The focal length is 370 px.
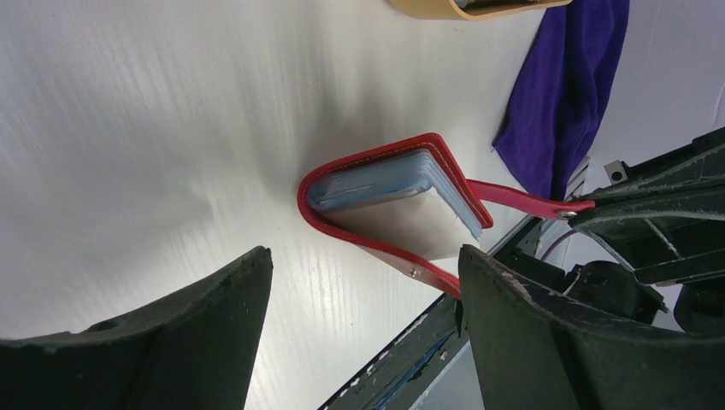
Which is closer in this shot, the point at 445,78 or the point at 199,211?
the point at 199,211

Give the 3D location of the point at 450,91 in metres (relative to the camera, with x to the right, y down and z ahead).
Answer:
(0.058, -0.080, 0.258)

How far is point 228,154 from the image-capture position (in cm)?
15.3

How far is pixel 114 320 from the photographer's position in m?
0.078

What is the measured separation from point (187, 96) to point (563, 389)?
143 mm

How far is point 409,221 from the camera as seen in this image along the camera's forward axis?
166 millimetres

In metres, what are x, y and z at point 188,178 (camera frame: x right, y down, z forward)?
(-0.071, -0.011, 0.144)

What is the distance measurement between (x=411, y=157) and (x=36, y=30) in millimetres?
128

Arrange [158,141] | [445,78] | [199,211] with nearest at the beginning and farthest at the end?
[158,141] → [199,211] → [445,78]

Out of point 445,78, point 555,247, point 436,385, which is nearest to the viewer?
point 445,78

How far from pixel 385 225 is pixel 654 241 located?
15.1 centimetres

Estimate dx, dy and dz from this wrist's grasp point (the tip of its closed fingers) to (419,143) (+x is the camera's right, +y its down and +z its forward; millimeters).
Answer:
(24, -46, 12)

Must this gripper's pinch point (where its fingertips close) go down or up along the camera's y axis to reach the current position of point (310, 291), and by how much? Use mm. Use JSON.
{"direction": "down", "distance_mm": 32}

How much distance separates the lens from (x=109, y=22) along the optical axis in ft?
0.365

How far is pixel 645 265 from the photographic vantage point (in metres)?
0.205

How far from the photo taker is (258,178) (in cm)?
16.8

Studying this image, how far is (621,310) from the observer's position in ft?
1.129

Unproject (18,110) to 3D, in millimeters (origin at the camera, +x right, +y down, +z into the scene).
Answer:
(-99, -27, 103)

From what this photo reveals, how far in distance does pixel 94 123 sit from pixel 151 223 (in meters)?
0.040

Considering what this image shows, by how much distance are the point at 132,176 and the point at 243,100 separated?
50 millimetres

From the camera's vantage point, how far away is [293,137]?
0.174 meters

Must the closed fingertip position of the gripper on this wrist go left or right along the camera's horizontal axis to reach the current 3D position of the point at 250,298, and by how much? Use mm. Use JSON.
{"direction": "left", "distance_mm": 36}

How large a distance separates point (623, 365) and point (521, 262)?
0.406 m

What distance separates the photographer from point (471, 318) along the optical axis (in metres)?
0.128

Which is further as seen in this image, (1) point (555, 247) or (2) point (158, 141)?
(1) point (555, 247)

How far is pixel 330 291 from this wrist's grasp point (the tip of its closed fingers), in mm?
93
